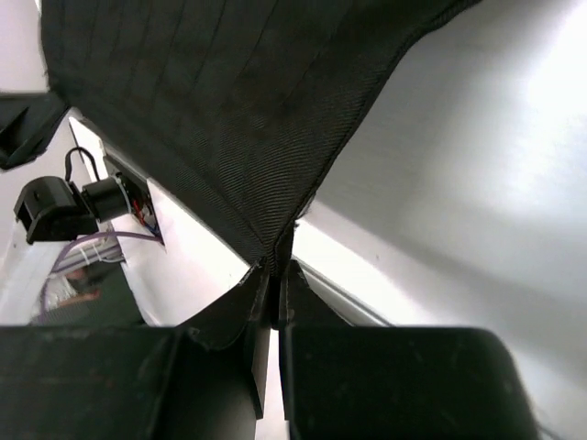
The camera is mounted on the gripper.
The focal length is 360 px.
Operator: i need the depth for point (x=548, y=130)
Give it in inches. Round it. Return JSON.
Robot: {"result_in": 5}
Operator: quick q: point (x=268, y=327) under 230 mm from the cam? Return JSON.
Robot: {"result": true}
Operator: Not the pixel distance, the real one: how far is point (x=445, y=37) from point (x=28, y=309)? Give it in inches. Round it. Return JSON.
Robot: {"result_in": 26}
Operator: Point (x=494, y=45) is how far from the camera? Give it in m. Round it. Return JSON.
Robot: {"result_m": 0.13}
